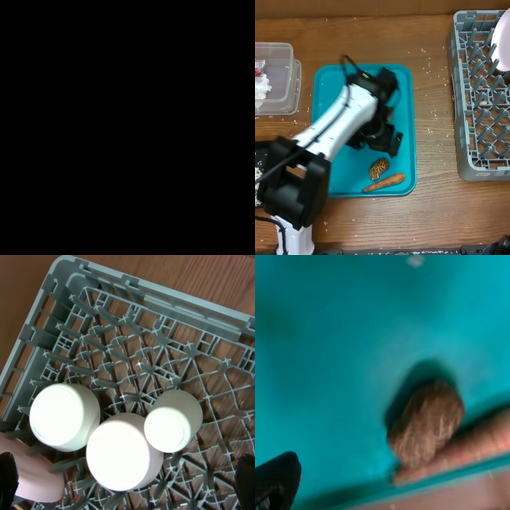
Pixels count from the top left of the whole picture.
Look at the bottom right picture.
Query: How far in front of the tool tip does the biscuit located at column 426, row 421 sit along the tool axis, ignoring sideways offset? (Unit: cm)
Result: Still 4.0 cm.
